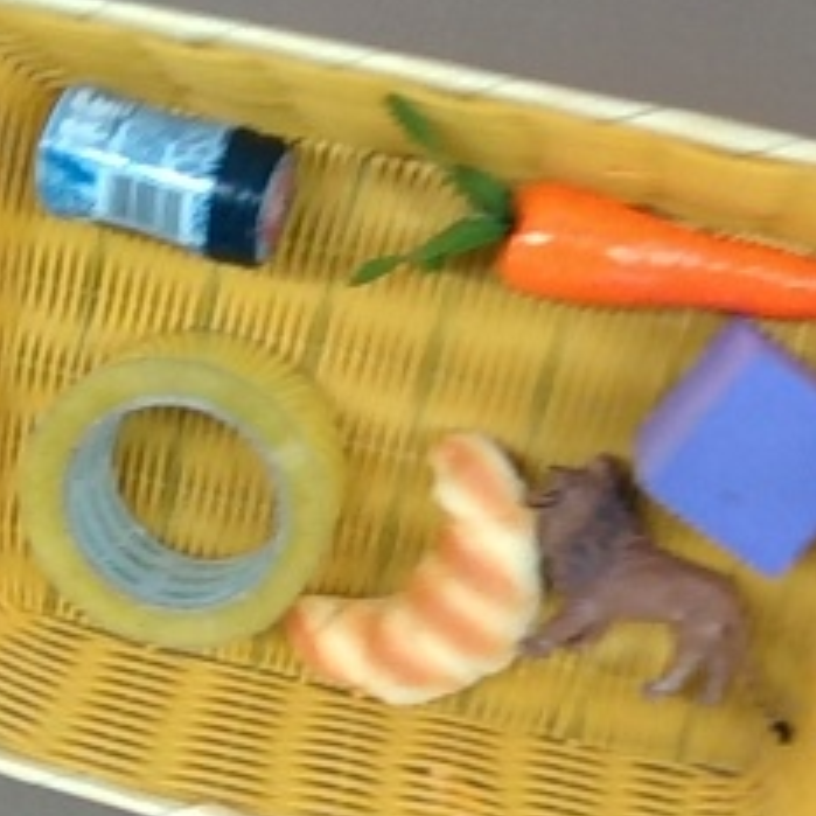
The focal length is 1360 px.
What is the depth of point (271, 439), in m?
0.481
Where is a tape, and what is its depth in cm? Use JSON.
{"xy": [162, 597], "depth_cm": 50.6}
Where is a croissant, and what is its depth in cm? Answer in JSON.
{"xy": [418, 642], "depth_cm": 51.5}
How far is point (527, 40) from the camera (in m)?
0.491
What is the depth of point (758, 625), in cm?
53.4
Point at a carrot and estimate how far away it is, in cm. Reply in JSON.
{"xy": [576, 246], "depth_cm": 47.1}
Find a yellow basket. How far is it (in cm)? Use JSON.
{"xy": [558, 789], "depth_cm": 54.0}
